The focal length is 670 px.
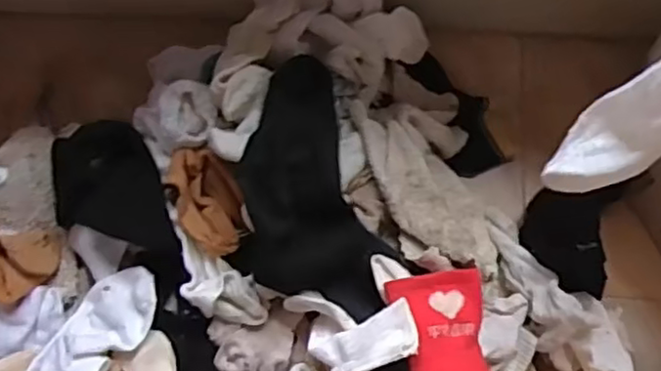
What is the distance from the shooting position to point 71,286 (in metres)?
0.621

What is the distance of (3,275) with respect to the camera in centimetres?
57.6

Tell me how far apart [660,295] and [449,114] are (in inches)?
10.90

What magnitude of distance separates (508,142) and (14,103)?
537mm

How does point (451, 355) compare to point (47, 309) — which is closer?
point (451, 355)

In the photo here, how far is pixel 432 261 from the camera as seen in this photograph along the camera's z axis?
569mm

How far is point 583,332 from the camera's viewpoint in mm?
589

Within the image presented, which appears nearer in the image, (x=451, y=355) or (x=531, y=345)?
(x=451, y=355)

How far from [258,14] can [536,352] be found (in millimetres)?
436

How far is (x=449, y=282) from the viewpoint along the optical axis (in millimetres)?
554

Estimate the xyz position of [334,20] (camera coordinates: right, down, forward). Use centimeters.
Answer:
(0.4, -16.2, 66.8)

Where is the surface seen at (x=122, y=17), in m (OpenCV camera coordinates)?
(-0.257, -0.208, 0.837)

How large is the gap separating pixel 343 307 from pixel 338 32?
0.895ft

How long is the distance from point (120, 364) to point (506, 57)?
19.98 inches

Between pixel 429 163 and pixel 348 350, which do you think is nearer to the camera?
pixel 348 350

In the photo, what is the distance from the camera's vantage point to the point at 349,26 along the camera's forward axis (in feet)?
2.208

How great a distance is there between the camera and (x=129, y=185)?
613 millimetres

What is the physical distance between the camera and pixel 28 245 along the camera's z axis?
58.4 centimetres

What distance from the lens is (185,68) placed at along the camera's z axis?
0.752m

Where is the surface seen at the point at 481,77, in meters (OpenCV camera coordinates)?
(0.165, -0.118, 0.736)

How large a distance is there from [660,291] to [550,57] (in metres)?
0.289
